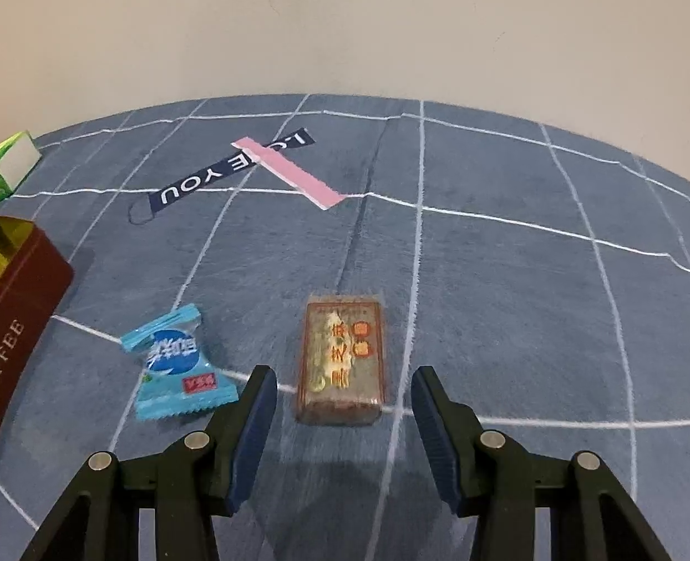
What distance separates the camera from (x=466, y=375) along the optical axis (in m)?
0.141

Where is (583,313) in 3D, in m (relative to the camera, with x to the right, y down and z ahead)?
(0.132, 0.018, 0.155)

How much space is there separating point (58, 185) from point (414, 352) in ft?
1.302

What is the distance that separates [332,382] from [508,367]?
0.083m

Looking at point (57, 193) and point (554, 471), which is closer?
point (554, 471)

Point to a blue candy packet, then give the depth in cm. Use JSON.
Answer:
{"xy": [175, 365], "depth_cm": 12.4}

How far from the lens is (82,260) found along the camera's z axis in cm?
19.6

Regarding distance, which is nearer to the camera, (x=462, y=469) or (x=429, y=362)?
(x=462, y=469)

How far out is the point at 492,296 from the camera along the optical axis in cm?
16.5

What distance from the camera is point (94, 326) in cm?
16.3

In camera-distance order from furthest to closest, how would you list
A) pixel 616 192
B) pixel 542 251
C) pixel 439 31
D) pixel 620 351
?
pixel 439 31 → pixel 616 192 → pixel 542 251 → pixel 620 351

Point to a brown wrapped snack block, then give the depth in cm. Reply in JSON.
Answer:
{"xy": [341, 359], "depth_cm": 12.5}

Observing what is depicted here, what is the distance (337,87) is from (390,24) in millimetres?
90

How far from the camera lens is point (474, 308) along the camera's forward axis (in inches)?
6.34

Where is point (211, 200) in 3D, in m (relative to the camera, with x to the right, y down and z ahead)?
(-0.093, -0.056, 0.221)

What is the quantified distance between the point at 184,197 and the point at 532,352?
0.243 meters

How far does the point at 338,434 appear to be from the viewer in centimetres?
12.8

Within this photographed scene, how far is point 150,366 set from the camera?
11.9cm

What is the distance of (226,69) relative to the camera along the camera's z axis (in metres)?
0.316
